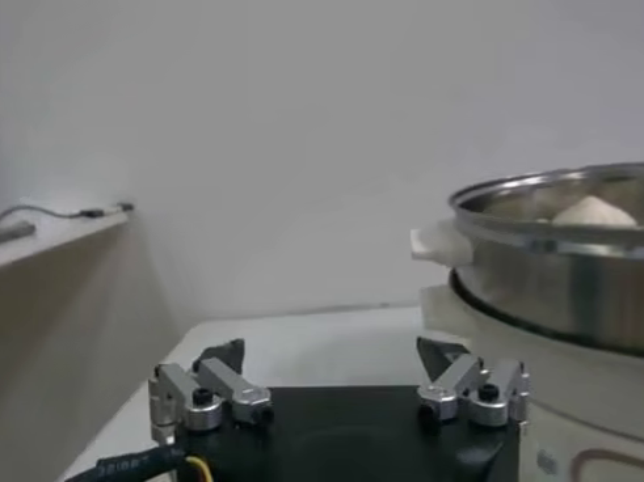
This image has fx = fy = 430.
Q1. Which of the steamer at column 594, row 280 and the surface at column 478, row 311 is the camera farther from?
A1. surface at column 478, row 311

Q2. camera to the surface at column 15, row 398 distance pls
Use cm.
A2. 83.2

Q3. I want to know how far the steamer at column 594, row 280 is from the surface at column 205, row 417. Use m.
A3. 0.218

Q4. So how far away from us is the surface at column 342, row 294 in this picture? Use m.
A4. 0.726

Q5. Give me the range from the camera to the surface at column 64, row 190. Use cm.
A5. 72.8

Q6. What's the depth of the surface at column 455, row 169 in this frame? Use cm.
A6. 66.1

